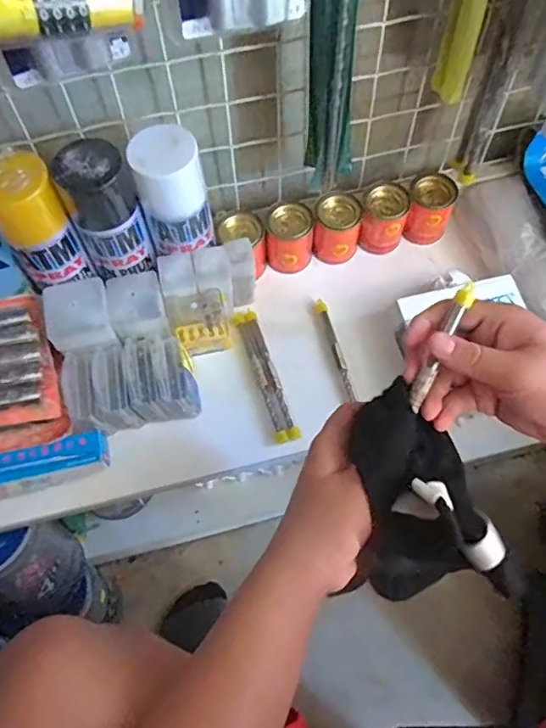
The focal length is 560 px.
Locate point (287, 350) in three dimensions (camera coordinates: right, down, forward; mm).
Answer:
(16, -14, 612)

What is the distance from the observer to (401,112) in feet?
1.98

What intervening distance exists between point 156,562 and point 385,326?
54.3cm

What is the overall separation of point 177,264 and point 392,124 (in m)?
0.29

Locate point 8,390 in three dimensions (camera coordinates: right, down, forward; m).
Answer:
(-0.251, 0.025, 0.527)

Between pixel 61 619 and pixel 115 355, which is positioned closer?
pixel 61 619

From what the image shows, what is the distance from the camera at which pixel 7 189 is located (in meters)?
0.47

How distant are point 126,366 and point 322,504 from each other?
27.8 centimetres

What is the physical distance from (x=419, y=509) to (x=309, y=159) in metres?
0.39

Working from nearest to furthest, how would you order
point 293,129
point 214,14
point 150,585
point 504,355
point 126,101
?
point 214,14, point 504,355, point 126,101, point 293,129, point 150,585

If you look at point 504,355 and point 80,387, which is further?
point 80,387

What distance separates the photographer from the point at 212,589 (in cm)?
83.0

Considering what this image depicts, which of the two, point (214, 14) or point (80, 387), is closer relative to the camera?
point (214, 14)

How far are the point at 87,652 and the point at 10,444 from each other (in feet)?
0.79

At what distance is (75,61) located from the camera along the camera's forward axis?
0.36 meters

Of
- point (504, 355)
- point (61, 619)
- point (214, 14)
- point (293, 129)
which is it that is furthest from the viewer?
point (293, 129)

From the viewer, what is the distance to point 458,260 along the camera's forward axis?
654mm

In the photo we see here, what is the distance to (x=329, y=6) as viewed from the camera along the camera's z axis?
421 mm

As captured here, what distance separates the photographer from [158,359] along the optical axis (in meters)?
0.56

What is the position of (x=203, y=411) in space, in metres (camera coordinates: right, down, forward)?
(-0.075, 0.052, 0.601)

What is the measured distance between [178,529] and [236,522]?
9.0cm

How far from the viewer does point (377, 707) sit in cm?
76.0

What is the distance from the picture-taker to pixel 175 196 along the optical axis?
1.661 ft
